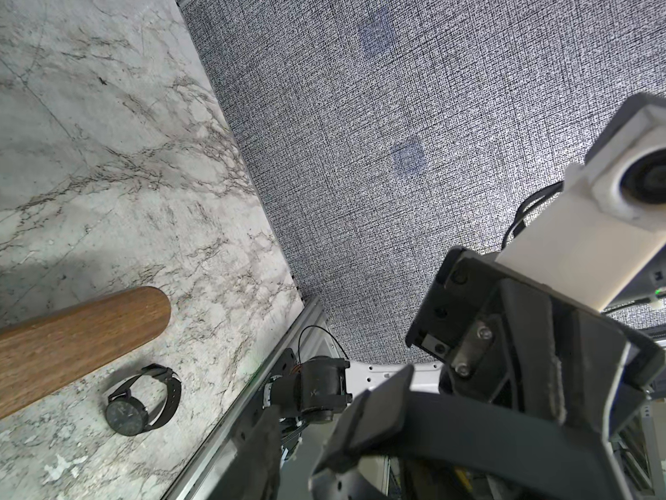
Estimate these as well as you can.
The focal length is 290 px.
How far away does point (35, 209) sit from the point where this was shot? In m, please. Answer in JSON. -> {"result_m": 0.276}
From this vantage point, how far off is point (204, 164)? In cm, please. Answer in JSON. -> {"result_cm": 51.0}
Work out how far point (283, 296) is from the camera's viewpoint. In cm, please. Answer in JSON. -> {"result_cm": 62.8}
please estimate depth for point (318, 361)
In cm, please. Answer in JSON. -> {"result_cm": 42.9}
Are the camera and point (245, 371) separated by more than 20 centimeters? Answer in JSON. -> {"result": true}
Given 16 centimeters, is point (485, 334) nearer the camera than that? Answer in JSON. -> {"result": true}
